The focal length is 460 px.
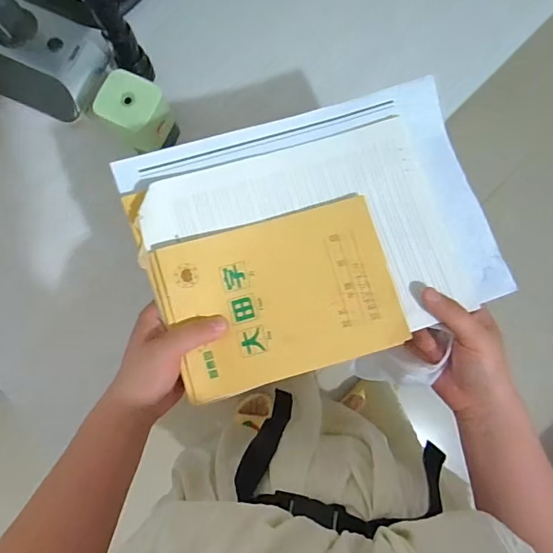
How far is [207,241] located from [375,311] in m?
0.152

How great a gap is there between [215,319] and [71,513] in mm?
175

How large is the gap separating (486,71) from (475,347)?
0.437 m

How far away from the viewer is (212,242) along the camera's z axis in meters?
0.381

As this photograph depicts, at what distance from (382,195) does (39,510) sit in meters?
0.364

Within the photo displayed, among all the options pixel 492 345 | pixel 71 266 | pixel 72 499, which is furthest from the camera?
pixel 71 266

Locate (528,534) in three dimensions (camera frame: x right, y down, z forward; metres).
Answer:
(0.194, 0.199, 0.352)

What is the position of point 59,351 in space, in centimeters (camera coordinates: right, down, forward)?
(-27.5, 9.5, 58.1)

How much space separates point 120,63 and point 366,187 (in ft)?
1.213

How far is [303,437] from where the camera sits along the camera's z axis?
44.0cm

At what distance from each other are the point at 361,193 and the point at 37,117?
1.535 feet

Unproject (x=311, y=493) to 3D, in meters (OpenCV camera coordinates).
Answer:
(0.029, 0.175, 0.370)

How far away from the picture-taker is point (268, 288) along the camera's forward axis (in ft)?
1.273

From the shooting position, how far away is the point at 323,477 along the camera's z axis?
0.381 meters

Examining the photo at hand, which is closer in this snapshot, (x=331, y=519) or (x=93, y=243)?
(x=331, y=519)

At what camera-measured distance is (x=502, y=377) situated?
1.233ft

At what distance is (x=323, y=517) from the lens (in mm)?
354

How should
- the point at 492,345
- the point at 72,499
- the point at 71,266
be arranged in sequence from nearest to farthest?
1. the point at 72,499
2. the point at 492,345
3. the point at 71,266

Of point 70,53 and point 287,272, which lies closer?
point 287,272

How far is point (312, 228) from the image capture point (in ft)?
1.300

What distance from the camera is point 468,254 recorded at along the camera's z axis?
0.402m

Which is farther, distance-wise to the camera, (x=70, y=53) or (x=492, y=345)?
(x=70, y=53)

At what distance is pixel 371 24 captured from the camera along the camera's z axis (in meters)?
0.635
